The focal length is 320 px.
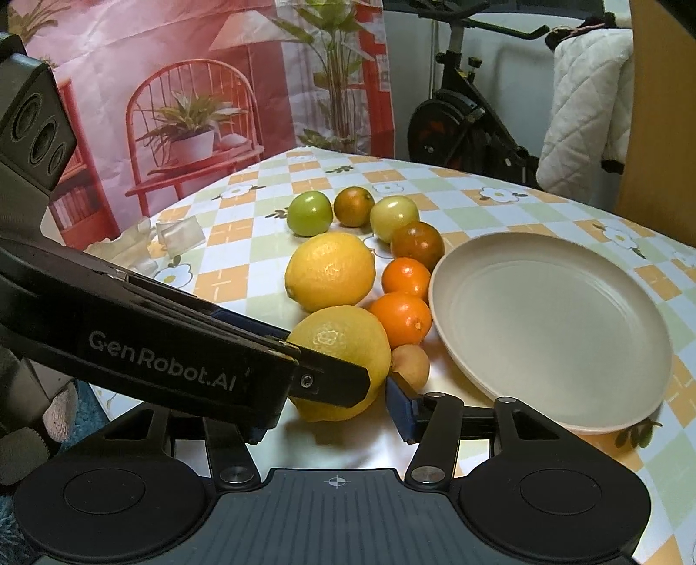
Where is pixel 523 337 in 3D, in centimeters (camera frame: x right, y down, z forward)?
(12.8, 2.2, 19.5)

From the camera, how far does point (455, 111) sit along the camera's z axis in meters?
1.034

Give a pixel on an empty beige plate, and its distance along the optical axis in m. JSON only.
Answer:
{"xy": [553, 326], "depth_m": 0.196}

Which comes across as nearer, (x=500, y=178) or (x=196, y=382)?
(x=196, y=382)

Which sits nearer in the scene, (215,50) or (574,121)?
(574,121)

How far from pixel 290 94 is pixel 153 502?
1.102 m

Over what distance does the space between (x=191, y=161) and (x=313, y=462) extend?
992 millimetres

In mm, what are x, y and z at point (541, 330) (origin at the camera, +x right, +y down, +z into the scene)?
(145, 18, 197)

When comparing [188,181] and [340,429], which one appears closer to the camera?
[340,429]

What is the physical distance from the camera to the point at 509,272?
245 millimetres

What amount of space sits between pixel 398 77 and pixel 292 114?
761 mm

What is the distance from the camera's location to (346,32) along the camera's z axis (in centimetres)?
80.2

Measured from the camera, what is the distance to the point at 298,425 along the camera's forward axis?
0.173m

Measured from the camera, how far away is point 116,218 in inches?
32.86

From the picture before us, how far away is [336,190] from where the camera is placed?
1.416 feet

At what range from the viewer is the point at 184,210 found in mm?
454

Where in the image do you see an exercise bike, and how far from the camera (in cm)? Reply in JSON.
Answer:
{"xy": [461, 126], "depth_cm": 104.0}

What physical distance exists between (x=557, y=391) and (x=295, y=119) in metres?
1.057

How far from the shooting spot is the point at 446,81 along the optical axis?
3.371 ft

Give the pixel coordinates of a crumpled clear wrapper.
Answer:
[179,233]
